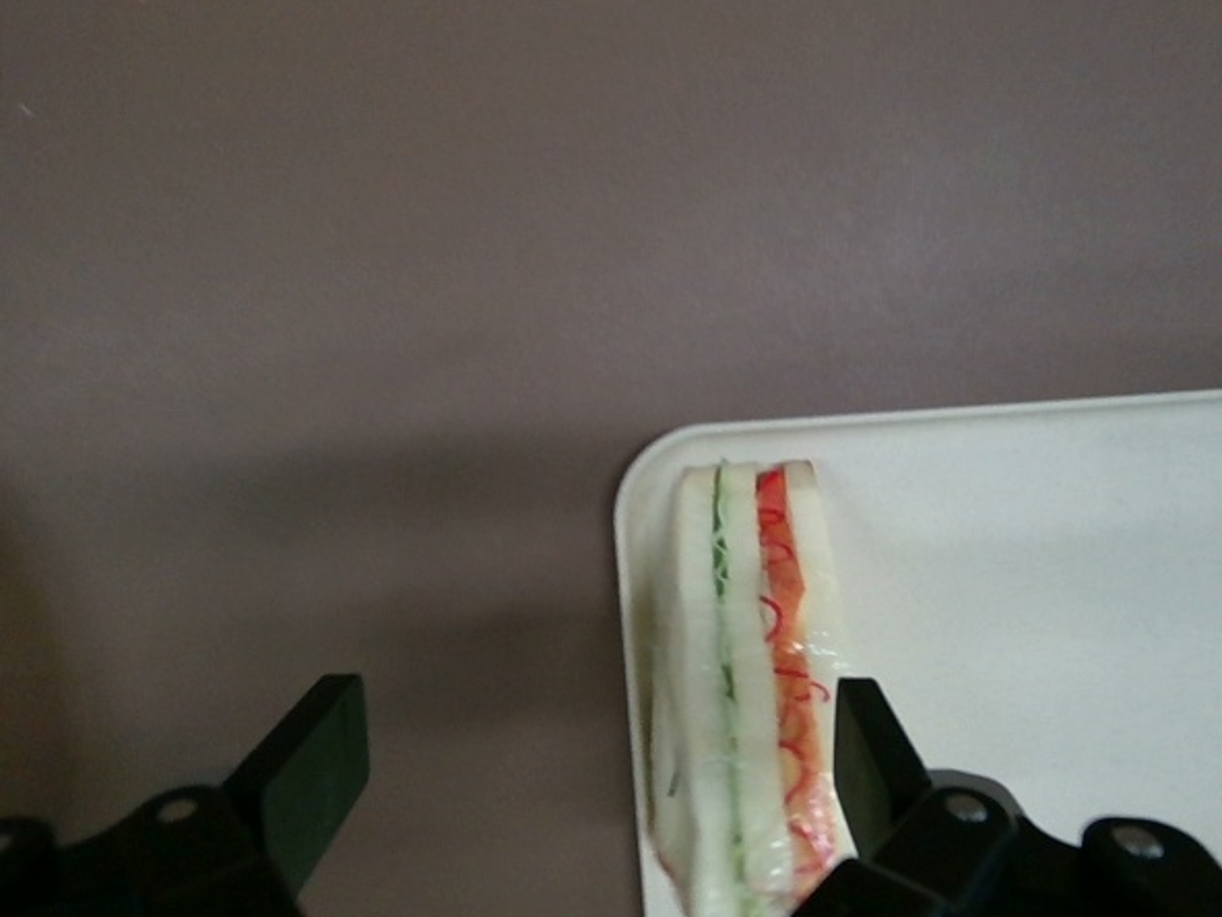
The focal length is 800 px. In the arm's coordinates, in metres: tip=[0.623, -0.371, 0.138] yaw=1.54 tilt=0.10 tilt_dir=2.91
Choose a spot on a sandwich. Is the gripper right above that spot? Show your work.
Sandwich: at (740, 688)
Where the gripper would land: (623, 553)
Offset right in the image ≈ 0.035 m
Offset up in the image ≈ -0.029 m
Image right, in the arm's axes = (cos(yaw), sin(yaw)) = (cos(1.54), sin(1.54)) = (0.031, 1.000)
Image up, in the arm's axes = (-sin(yaw), cos(yaw)) = (-1.000, 0.031)
Move = offset right × image right + offset up × image up = 0.035 × (0.031, 1.000) + (-0.029) × (-1.000, 0.031) = (0.030, 0.034) m
New position = tip + move = (0.623, -0.371) + (0.030, 0.034) = (0.653, -0.337) m
Length of the move = √(0.030² + 0.034²) = 0.045 m
Lined up (within 0.02 m)? 0.045 ≥ 0.02, so no
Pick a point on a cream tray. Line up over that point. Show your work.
Cream tray: at (1076, 587)
Where the gripper would land: (623, 553)
Offset right in the image ≈ 0.171 m
Offset up in the image ≈ -0.018 m
Image right, in the arm's axes = (cos(yaw), sin(yaw)) = (cos(1.54), sin(1.54)) = (0.031, 1.000)
Image up, in the arm's axes = (-sin(yaw), cos(yaw)) = (-1.000, 0.031)
Move = offset right × image right + offset up × image up = 0.171 × (0.031, 1.000) + (-0.018) × (-1.000, 0.031) = (0.023, 0.170) m
New position = tip + move = (0.623, -0.371) + (0.023, 0.170) = (0.646, -0.201) m
Length of the move = √(0.023² + 0.170²) = 0.172 m
Lined up already (within 0.02 m)? 0.172 ≥ 0.02, so no
